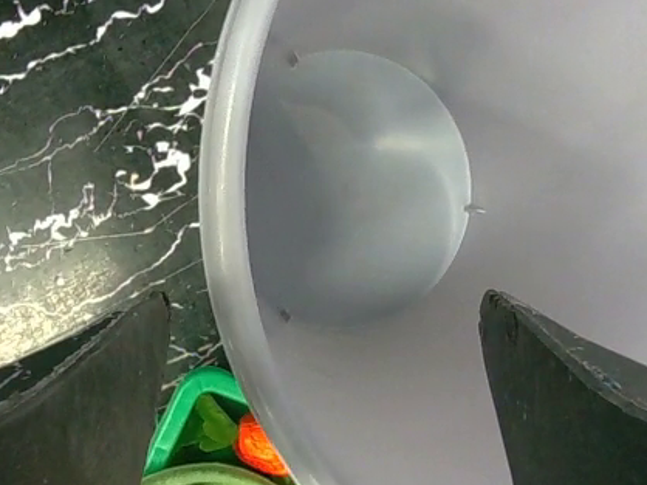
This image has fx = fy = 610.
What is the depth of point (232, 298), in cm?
13.2
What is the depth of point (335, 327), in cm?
42.6
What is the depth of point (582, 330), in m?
0.316
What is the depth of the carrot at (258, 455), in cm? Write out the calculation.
True span ≈ 3.7 cm
Edges: (238, 425), (272, 475)
Span in pixels = √((272 - 238)² + (475 - 425)²) = 60 px
Depth = focal length · true span / span in pixels = 610 · 3.7 / 60 = 37.6 cm
